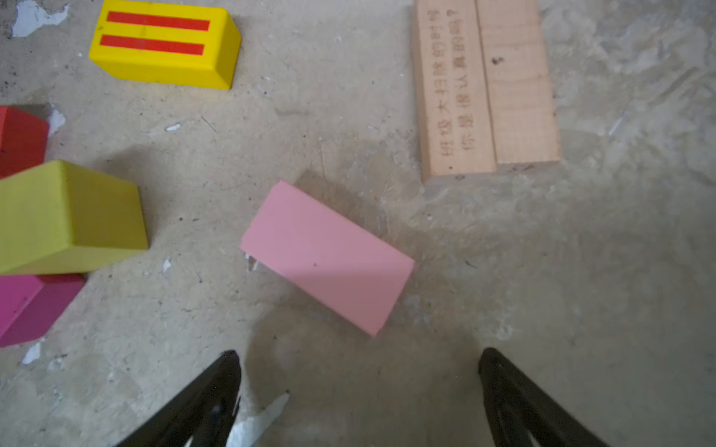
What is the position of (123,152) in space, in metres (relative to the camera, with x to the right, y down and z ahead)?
(-0.109, -0.030, 0.118)

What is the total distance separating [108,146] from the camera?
119mm

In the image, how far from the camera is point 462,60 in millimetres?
100

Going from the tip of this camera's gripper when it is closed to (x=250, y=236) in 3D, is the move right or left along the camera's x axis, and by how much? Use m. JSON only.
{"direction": "left", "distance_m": 0.039}

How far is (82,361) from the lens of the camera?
0.345 feet

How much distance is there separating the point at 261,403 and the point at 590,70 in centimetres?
19.5

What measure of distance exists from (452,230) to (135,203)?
13.7cm

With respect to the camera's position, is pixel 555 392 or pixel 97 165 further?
pixel 97 165

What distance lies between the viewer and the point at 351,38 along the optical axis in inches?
4.75

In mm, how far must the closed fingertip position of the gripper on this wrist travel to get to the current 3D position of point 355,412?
20

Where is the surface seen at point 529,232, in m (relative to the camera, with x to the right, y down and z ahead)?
(0.071, 0.004, 0.105)

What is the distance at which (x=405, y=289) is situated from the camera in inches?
4.09

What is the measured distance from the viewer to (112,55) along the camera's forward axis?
11.0cm

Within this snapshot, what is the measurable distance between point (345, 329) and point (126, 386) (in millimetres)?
92

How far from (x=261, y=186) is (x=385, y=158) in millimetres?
56

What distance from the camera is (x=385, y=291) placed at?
9.0cm

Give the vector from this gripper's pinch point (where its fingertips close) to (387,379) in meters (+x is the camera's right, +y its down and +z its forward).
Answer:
(0.013, 0.008, 0.005)

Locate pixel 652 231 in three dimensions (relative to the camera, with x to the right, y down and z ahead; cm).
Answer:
(12.1, 0.4, 10.3)

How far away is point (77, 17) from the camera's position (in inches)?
5.12

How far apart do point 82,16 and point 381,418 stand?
0.23m

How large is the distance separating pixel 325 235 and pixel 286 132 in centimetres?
5.3

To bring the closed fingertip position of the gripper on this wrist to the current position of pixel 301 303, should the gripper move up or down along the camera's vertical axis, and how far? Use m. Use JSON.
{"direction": "up", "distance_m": 0.019}

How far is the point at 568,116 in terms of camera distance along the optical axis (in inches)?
4.34

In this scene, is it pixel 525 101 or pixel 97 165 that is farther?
pixel 97 165
